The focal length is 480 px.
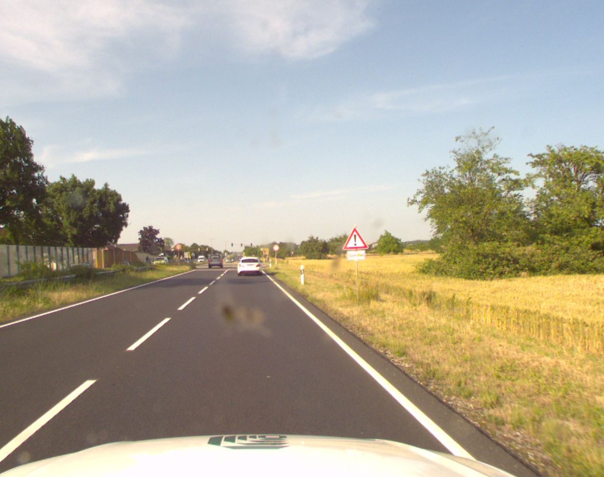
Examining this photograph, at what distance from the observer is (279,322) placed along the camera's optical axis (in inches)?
430

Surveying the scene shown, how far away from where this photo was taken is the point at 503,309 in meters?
13.6

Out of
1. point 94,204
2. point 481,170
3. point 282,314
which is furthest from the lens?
point 94,204

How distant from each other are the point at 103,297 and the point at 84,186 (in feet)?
201

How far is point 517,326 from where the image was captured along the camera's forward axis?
42.5 feet

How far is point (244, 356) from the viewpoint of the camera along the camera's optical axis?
7162 millimetres

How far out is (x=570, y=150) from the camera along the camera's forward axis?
3366 centimetres

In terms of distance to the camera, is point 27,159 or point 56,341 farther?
point 27,159

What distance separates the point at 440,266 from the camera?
3071cm

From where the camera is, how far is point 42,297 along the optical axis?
15144 mm

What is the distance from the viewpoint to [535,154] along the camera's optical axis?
35.0 meters

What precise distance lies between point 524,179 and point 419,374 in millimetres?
24688

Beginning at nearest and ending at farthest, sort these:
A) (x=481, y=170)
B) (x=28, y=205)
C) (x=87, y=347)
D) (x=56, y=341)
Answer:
(x=87, y=347), (x=56, y=341), (x=481, y=170), (x=28, y=205)

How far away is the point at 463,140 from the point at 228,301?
799 inches

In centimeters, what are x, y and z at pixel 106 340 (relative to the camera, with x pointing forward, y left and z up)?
(846, 365, -187)

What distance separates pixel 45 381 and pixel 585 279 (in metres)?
22.2

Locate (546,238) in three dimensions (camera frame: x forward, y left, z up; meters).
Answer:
(28.09, -12.93, -0.03)

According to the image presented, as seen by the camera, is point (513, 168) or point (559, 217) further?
point (559, 217)

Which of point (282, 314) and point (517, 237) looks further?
point (517, 237)

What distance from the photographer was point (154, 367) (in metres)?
6.44

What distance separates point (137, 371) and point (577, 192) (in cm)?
3163

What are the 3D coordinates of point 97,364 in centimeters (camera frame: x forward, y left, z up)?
(653, 295, -179)

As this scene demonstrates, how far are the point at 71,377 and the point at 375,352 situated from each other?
444 cm
